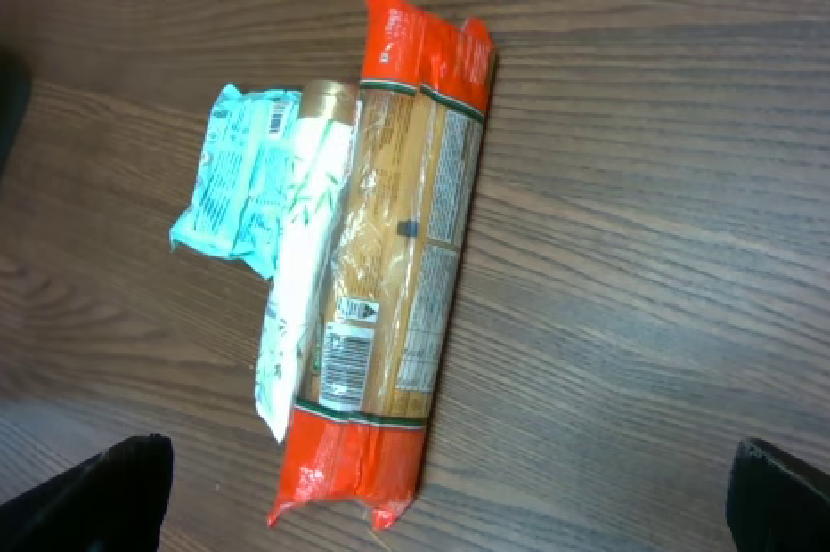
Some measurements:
Relative to the jaws, the side-to-side position of the teal packet @ <227, 227> is 5.7 inches left.
The barcode @ <346, 360> sits 8.6 inches from the gripper's fingertips.
The along-axis distance from the fingertips to the teal packet @ <227, 227> works out to 11.1 inches.
